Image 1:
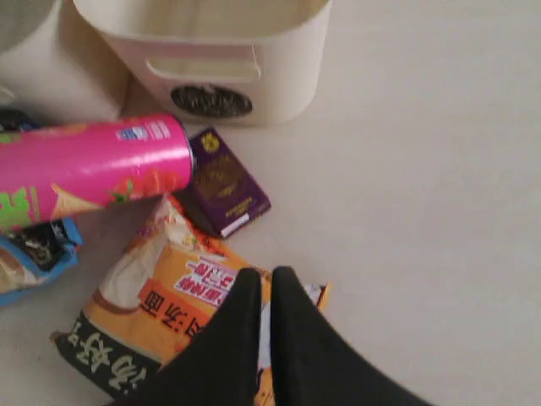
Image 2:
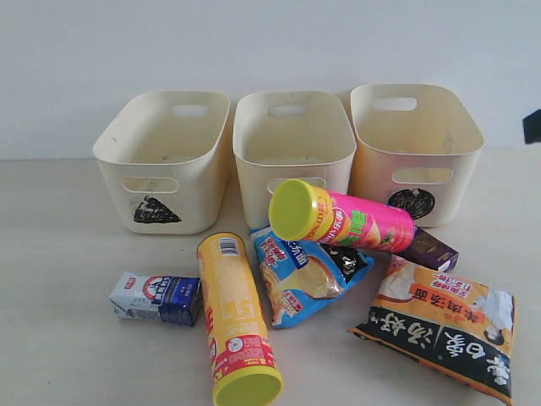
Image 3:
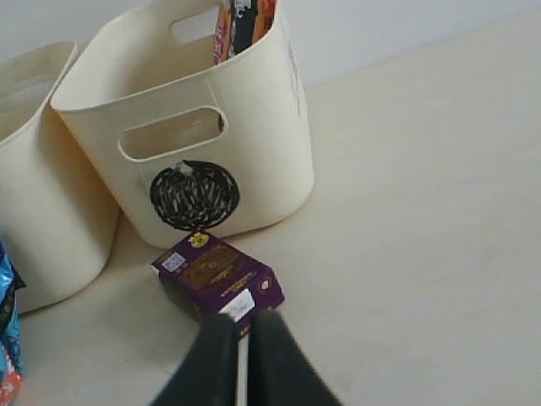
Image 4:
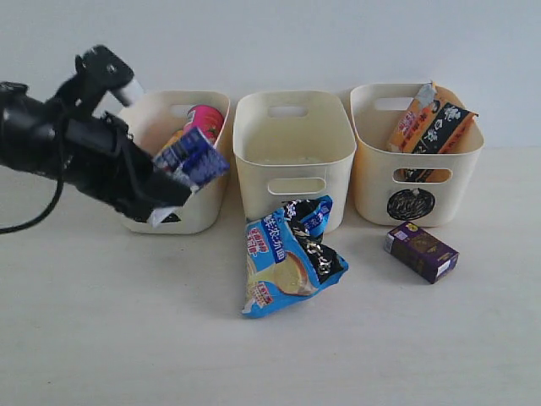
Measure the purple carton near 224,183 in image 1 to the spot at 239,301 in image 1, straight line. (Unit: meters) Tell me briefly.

Estimated: 0.253 metres.

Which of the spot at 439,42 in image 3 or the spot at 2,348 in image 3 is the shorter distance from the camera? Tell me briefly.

Pretty sure it's the spot at 2,348 in image 3.

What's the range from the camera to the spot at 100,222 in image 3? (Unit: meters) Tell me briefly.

Estimated at 0.514 metres.

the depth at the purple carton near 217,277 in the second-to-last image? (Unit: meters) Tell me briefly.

It's roughly 0.406 metres from the lens.

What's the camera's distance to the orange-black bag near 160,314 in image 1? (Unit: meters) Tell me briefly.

The camera is 0.298 metres from the orange-black bag near 160,314 in image 1.

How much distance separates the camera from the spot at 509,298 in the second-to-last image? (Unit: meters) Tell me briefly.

Close to 0.357 metres.

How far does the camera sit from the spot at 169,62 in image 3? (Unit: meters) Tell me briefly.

0.626 metres, roughly.

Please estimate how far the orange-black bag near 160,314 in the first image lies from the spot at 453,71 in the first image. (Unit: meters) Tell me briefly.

They're about 0.336 metres apart.

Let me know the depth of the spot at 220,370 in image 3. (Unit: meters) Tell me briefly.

The depth is 0.092 metres.

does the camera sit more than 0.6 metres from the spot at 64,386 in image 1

no

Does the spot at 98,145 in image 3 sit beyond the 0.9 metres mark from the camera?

no

